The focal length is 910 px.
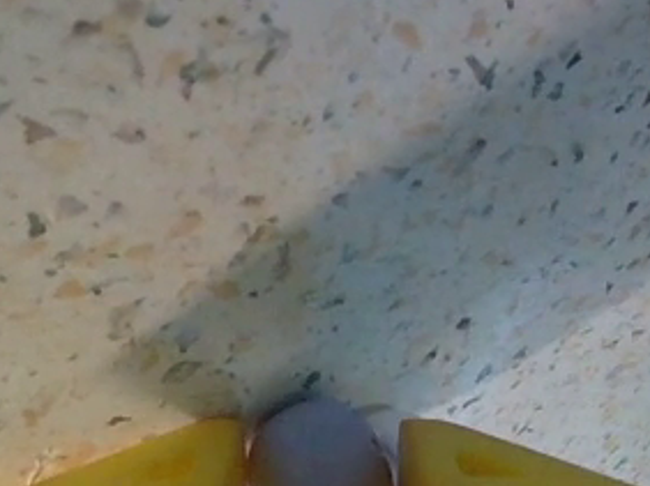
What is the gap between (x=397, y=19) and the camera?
69 mm

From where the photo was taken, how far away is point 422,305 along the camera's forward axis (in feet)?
0.326

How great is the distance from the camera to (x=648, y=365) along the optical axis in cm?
15.2

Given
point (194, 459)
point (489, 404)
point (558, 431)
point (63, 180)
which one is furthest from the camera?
point (558, 431)

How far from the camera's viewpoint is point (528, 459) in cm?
8.3

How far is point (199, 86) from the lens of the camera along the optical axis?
2.47 inches

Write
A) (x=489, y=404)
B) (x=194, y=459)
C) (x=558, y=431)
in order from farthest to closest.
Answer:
1. (x=558, y=431)
2. (x=489, y=404)
3. (x=194, y=459)

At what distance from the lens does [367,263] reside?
8.8 centimetres

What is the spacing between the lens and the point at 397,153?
0.080 m

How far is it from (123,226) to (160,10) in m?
0.018

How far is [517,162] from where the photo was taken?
0.299ft

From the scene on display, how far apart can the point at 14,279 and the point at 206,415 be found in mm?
31

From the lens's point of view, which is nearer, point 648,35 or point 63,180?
point 63,180

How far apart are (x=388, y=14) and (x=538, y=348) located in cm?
6.8

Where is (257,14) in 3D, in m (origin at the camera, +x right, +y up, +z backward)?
(-0.005, 0.016, -0.061)

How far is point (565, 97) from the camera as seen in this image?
3.48 inches

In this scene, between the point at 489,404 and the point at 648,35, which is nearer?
the point at 648,35

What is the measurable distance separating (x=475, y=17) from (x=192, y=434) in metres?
0.047

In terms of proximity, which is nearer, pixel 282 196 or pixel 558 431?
pixel 282 196

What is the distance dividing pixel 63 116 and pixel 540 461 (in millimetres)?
51

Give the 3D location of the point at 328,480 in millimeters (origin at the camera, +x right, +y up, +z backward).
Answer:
(0, -22, -89)

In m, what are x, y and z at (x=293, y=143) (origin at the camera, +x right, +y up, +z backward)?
(-0.003, 0.008, -0.072)

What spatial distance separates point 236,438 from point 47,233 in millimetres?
32
